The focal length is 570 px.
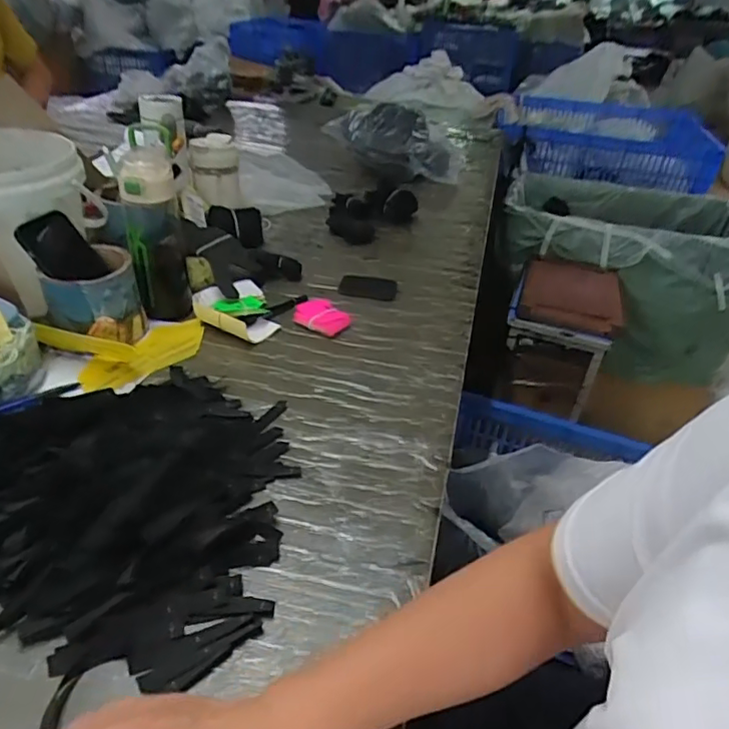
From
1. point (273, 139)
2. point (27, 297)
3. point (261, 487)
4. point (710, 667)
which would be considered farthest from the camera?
point (273, 139)

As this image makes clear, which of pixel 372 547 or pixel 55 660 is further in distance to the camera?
pixel 372 547

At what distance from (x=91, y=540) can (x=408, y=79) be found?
233.0 centimetres

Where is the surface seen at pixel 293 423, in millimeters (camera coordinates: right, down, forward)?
(-78, 65, 628)

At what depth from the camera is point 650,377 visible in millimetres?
1563

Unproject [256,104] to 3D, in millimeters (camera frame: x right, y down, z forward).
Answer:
(-324, -782, 1709)

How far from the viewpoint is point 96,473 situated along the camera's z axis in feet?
1.719

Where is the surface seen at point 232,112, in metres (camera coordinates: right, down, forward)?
(-0.384, -0.734, 1.654)

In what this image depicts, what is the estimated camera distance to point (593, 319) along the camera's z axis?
1310 mm

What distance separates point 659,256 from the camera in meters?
1.473

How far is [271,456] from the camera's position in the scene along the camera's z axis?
0.582 metres

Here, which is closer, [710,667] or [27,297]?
[710,667]

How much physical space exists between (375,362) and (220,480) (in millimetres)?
272

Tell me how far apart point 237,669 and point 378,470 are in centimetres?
22.9

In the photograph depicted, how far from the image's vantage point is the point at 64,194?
699mm

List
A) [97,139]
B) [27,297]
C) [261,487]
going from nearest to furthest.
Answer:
1. [261,487]
2. [27,297]
3. [97,139]

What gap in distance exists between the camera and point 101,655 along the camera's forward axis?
1.343 feet

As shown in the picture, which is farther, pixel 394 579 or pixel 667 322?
pixel 667 322

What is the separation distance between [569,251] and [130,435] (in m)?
1.254

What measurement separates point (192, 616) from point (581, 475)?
553 mm

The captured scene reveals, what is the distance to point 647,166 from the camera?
78.03 inches

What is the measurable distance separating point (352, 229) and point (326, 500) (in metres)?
0.691

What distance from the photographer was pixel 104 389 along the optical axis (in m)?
0.650
